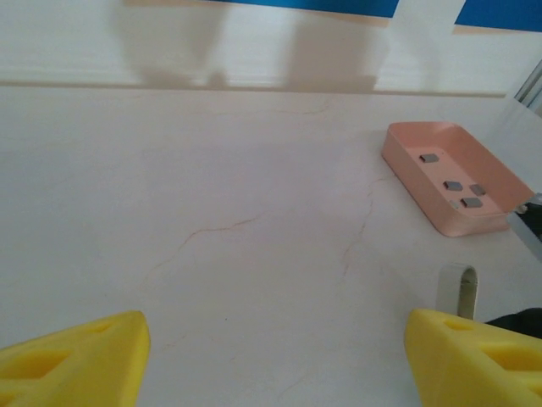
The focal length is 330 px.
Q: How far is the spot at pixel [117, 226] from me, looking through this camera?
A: It's about 32.9 cm away.
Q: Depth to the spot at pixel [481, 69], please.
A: Approximately 66.2 cm.
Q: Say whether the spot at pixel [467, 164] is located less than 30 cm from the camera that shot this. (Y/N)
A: N
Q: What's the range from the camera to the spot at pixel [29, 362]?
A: Close to 7.0 cm.
